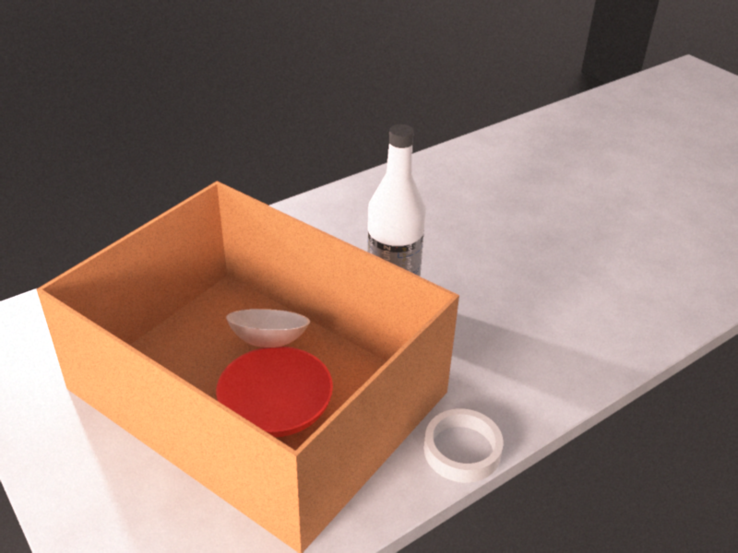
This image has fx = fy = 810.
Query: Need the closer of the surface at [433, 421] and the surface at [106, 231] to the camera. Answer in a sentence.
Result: Comparing how far the surface at [433, 421] and the surface at [106, 231] are from the camera, the nearer is the surface at [433, 421].
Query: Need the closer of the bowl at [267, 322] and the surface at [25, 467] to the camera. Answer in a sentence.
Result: Comparing how far the bowl at [267, 322] and the surface at [25, 467] are from the camera, the nearer is the surface at [25, 467].
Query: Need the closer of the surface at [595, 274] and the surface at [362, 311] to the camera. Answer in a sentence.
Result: Comparing how far the surface at [595, 274] and the surface at [362, 311] are from the camera, the nearer is the surface at [362, 311].
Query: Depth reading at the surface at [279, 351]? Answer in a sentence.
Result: In this image, the depth of the surface at [279, 351] is roughly 107.1 centimetres.
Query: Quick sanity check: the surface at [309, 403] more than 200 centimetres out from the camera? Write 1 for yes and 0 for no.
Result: 0
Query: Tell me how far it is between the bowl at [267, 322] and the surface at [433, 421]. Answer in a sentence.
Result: The distance of the bowl at [267, 322] from the surface at [433, 421] is about 27.6 centimetres.
